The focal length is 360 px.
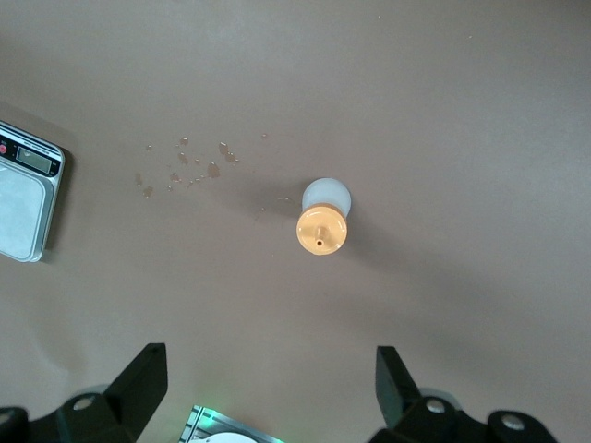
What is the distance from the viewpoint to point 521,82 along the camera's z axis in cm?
46.0

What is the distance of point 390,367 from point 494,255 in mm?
467

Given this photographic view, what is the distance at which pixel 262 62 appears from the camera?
489 millimetres

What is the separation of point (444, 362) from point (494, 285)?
0.148 metres

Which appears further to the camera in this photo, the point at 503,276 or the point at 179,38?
the point at 503,276

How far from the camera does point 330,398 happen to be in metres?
0.612

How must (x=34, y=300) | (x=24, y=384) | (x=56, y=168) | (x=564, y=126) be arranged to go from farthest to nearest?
(x=24, y=384) → (x=34, y=300) → (x=56, y=168) → (x=564, y=126)

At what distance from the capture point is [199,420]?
0.656 metres

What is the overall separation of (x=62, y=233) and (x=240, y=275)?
0.308 meters

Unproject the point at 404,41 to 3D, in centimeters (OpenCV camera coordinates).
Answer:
(14.0, -23.7, 46.3)

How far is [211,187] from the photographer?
0.541m

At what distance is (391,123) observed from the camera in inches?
19.30

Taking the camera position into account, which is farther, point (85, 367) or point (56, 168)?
point (85, 367)

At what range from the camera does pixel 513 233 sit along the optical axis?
1.669 ft

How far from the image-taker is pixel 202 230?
56.0 centimetres

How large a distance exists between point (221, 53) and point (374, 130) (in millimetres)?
238

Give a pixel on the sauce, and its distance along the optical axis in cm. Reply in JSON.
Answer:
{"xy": [322, 221], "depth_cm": 37.1}

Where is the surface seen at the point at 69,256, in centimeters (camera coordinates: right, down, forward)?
(-38.5, 5.6, 59.8)
